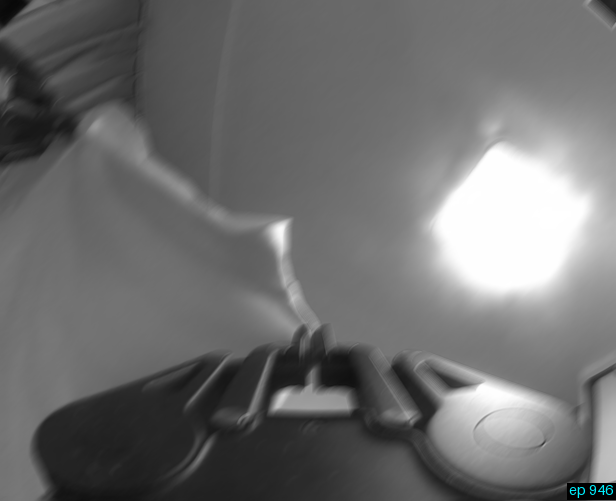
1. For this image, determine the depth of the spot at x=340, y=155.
0.791 meters
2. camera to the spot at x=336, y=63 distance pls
0.565 meters
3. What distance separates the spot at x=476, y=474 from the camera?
0.038 meters
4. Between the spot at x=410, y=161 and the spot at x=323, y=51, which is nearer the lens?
the spot at x=323, y=51
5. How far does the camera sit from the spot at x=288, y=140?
0.814 meters
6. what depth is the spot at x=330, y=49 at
0.538 meters
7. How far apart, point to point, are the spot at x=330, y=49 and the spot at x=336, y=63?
0.040 meters
